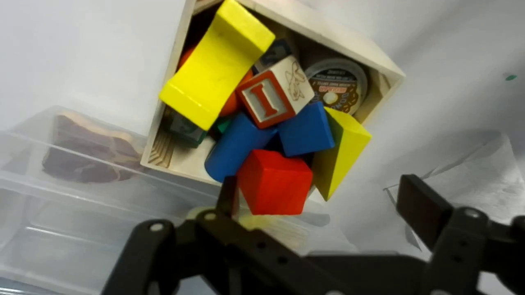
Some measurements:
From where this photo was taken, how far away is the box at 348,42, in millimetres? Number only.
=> 178
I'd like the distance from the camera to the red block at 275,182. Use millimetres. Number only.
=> 190
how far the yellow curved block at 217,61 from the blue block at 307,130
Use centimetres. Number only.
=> 6.8
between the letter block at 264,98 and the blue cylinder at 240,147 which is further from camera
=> blue cylinder
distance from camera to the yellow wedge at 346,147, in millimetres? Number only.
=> 183
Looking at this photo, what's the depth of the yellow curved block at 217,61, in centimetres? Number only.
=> 16.0
